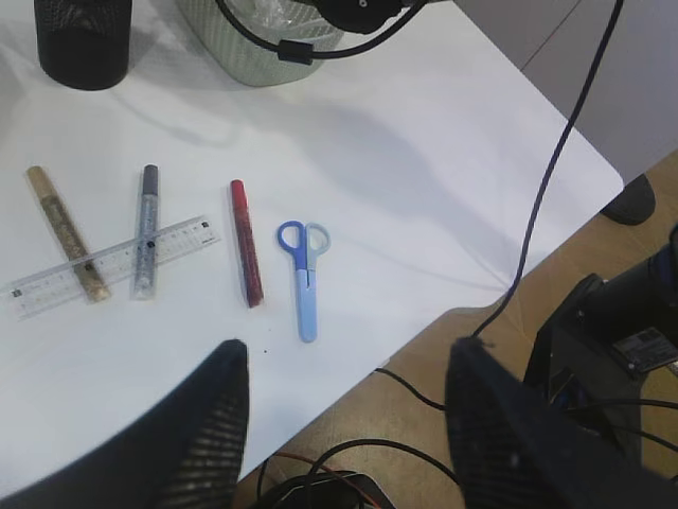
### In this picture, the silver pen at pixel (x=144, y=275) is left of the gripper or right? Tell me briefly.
Left, as far as I can tell.

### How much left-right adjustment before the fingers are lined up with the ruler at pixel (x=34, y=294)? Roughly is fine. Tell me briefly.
0.23 m to the left, approximately.

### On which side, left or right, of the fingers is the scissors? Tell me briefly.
Hmm, left.

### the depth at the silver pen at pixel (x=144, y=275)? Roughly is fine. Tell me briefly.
Roughly 0.42 m.

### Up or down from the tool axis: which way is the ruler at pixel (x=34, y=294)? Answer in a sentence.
In gripper coordinates, the vertical direction toward the ruler at pixel (x=34, y=294) is down.

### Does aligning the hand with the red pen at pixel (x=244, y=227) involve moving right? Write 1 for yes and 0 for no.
0

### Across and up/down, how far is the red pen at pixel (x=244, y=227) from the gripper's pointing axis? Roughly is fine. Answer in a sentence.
The sideways and vertical offset from the gripper's axis to the red pen at pixel (x=244, y=227) is 0.09 m to the left and 0.09 m down.

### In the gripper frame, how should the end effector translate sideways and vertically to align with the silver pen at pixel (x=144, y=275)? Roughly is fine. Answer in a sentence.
The gripper should go 0.16 m to the left and 0.11 m down.

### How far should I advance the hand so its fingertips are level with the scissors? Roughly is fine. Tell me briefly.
Approx. 0.35 m.

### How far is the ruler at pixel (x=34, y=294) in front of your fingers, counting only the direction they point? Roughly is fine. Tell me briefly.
The ruler at pixel (x=34, y=294): 0.25 m.

